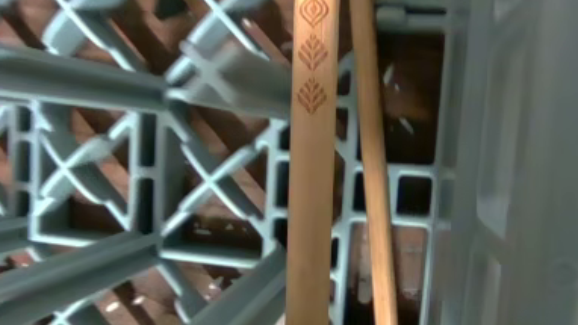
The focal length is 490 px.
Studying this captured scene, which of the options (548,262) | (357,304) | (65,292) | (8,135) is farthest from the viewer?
(8,135)

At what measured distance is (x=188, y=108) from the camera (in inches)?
6.69

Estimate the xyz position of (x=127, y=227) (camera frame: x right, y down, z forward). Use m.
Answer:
(-0.056, 0.023, 0.171)

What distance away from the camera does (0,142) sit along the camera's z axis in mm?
189

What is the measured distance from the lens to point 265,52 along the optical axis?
0.520ft

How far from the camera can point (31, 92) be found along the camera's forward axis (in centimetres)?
11.1

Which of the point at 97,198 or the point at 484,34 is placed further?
the point at 97,198

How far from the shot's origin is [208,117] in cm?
17.0

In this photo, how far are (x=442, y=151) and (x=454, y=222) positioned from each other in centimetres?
2.6

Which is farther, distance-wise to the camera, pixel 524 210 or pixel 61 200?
pixel 61 200

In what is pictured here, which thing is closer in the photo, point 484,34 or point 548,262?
point 548,262

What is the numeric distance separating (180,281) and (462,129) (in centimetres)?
10.5

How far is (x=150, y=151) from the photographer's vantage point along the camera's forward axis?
170 mm

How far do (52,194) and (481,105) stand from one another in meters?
0.146

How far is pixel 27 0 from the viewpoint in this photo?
7.42 inches

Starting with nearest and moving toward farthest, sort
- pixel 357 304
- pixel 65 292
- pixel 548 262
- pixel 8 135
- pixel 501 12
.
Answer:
pixel 548 262 < pixel 501 12 < pixel 65 292 < pixel 357 304 < pixel 8 135

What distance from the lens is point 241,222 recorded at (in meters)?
0.168

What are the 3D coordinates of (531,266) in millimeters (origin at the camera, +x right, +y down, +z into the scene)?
(34, 15, 67)

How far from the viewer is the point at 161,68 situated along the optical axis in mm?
178

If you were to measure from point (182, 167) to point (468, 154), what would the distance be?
96 millimetres

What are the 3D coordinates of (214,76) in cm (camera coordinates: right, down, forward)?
(-1.3, -1.5, 8.6)

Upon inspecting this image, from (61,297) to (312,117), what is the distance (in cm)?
8.5

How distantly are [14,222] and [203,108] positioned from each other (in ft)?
0.267
